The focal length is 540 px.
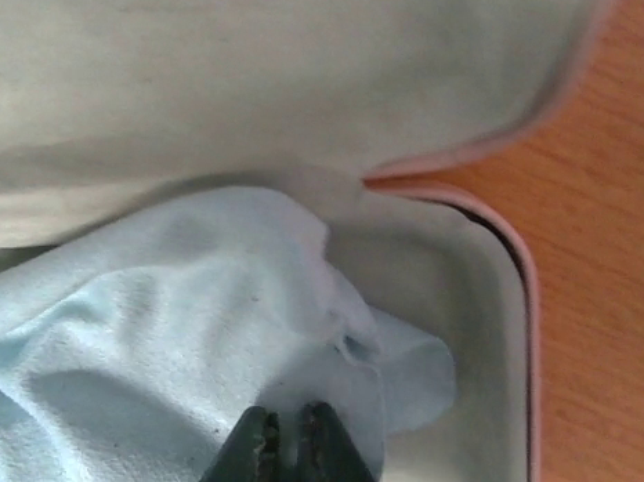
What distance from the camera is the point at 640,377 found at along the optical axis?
9.1 cm

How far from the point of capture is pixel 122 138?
0.264ft

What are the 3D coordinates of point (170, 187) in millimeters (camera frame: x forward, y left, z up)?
(83, 24, 8)

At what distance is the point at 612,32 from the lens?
80 mm

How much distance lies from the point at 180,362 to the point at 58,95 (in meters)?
0.05

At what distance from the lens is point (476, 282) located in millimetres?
84

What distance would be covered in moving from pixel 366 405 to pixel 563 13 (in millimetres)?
64

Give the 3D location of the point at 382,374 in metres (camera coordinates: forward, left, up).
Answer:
(0.086, -0.009, -0.021)

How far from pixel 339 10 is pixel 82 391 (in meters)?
0.07

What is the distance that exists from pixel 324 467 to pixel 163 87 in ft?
0.19

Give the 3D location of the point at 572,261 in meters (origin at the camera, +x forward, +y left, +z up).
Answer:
(0.088, -0.039, -0.003)

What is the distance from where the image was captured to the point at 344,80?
0.08 m

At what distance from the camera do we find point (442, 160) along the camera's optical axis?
0.270 ft

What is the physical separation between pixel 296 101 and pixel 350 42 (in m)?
0.01

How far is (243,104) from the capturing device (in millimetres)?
79

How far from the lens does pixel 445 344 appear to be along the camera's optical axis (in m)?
0.09

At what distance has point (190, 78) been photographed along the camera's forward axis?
7.8cm
